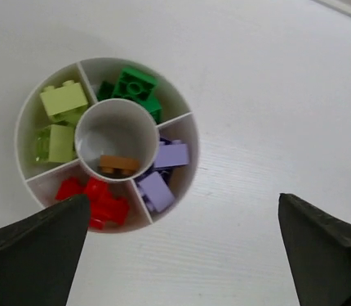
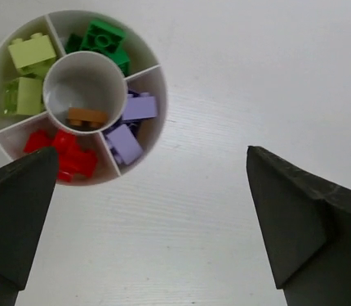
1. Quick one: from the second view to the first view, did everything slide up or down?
Down.
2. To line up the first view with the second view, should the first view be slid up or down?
Up.
